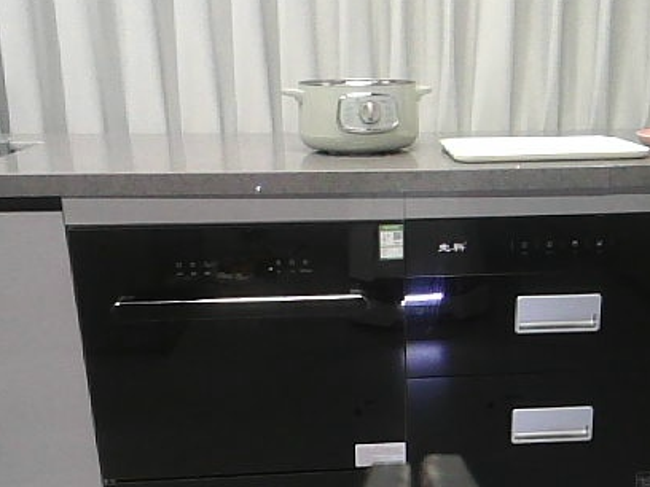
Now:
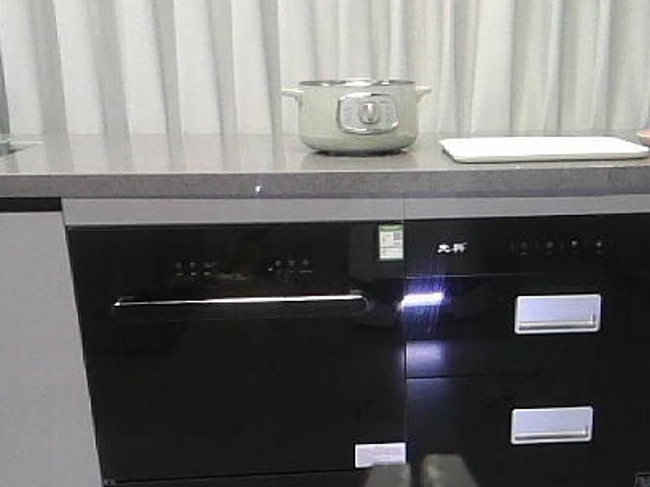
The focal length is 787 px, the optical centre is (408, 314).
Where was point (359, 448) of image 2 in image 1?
[359, 447]
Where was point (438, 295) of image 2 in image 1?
[439, 294]
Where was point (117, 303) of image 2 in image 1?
[117, 302]
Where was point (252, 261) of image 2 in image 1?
[252, 261]
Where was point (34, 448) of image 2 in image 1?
[34, 447]
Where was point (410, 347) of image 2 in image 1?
[410, 347]
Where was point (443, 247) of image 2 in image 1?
[443, 247]
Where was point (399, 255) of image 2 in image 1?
[399, 254]
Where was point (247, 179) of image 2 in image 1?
[248, 178]
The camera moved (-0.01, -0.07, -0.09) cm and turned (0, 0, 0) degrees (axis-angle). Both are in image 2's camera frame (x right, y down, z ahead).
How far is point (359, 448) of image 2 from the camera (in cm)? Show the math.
Match in image 1: (359, 447)
Lens distortion: small
Without the rotation = (359, 447) rotated by (0, 0, 0) degrees = (359, 447)
Parallax in y = 447 - 448 = -1 px, too small to triangulate
Estimated depth ≈ 156.4 cm
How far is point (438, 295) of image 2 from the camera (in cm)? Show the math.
Match in image 1: (439, 294)
Lens distortion: small
Without the rotation = (439, 294) rotated by (0, 0, 0) degrees = (439, 294)
Parallax in x = 439 - 438 = 1 px, too small to triangulate
Estimated depth ≈ 147.3 cm
